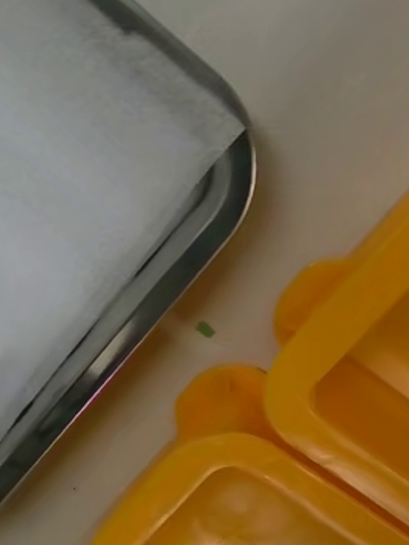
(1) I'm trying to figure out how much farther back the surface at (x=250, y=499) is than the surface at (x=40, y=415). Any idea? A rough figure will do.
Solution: Roughly 41 mm farther from the camera.
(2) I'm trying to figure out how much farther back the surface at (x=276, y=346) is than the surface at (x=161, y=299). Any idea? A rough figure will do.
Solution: Roughly 42 mm farther from the camera.
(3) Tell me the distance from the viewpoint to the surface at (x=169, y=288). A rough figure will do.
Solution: That's 220 mm.
